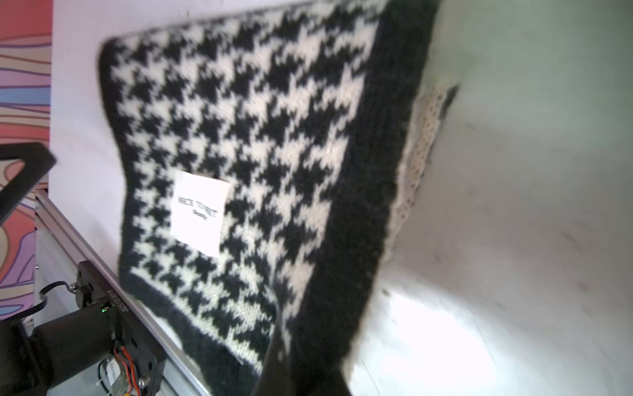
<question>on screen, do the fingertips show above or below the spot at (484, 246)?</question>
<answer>below</answer>
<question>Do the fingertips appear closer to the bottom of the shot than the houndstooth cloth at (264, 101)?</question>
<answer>yes</answer>
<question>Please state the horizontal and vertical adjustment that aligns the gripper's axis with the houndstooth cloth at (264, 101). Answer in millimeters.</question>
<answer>left: 24 millimeters, then up: 78 millimeters</answer>
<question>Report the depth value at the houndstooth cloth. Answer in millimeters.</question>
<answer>about 120 millimeters</answer>
